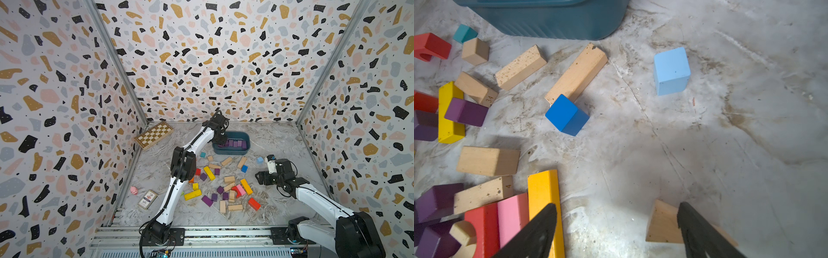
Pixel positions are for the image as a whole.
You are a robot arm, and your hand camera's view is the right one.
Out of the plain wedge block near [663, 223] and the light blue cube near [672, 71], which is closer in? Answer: the plain wedge block
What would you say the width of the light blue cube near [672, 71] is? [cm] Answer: 3.2 cm
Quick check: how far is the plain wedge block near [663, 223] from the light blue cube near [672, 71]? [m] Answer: 0.122 m
